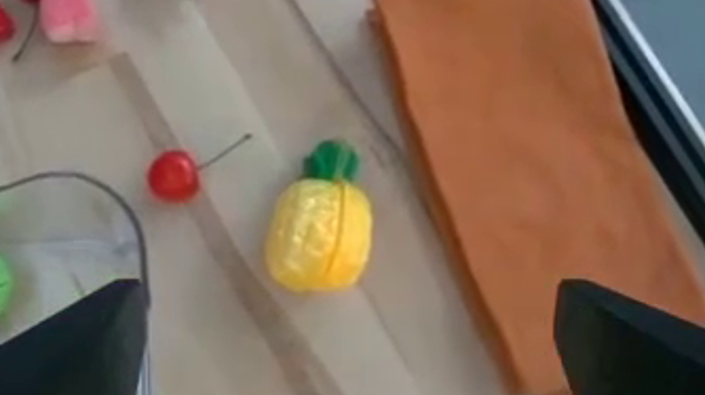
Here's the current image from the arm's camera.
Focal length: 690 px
Input: If a visual-servo error is the small yellow pineapple located at (324, 233)'s pixel position minus the cherry located at (176, 174)'s, does the x part of that error point left or right? Answer in JSON.
Output: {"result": "right"}
Input: To give the small yellow pineapple located at (324, 233) more sideways clearance from the cherry located at (176, 174), which way should the small yellow pineapple located at (324, 233) be slid in the image, left or right? Answer in JSON.
Output: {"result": "right"}
Input: To look directly at the folded orange cloth located at (530, 155), should a person sharing the camera's viewpoint turn left or right? Answer in JSON.
Output: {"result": "right"}
